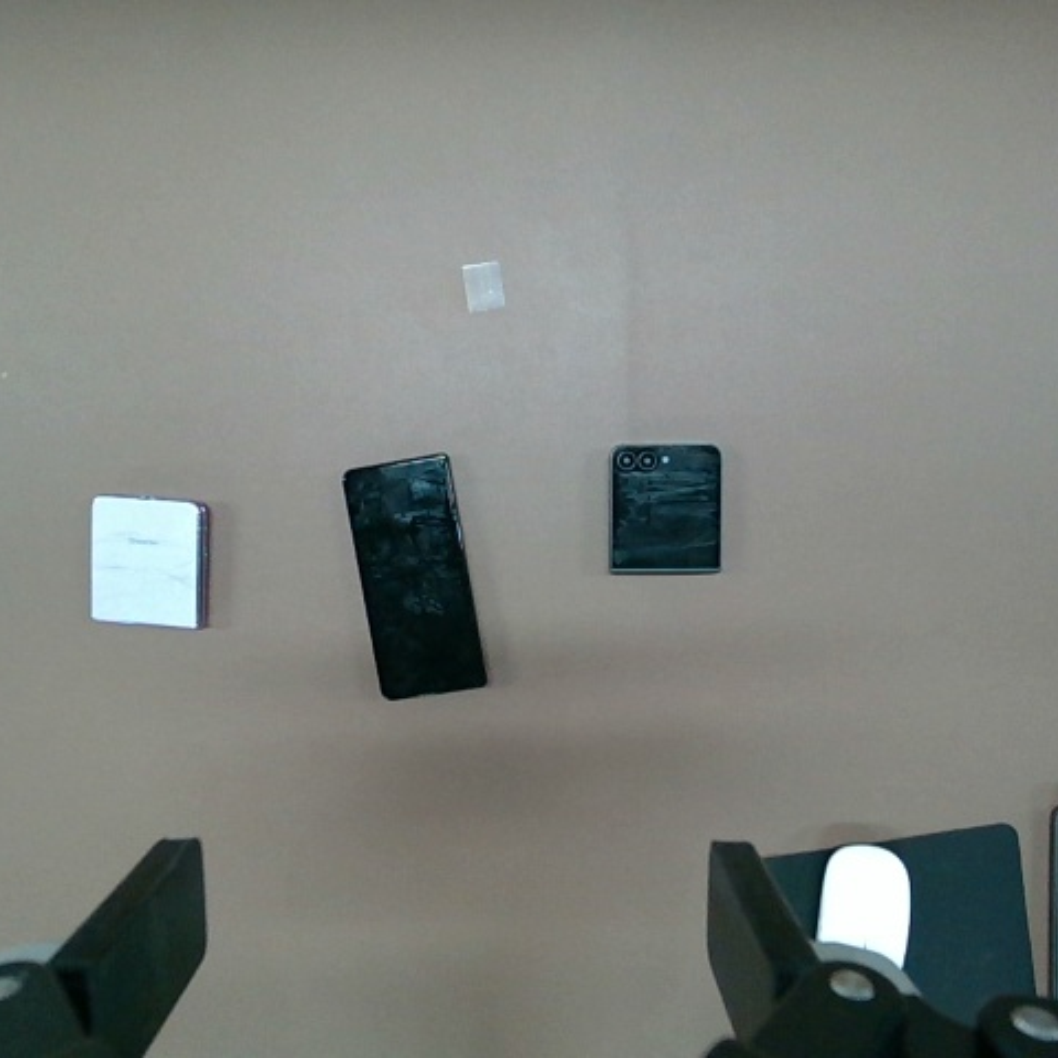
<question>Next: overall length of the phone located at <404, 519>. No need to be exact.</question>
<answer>It comes to about 16 centimetres.</answer>
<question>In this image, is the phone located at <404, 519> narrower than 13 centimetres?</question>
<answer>yes</answer>
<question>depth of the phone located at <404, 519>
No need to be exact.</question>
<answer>56 centimetres or so.</answer>
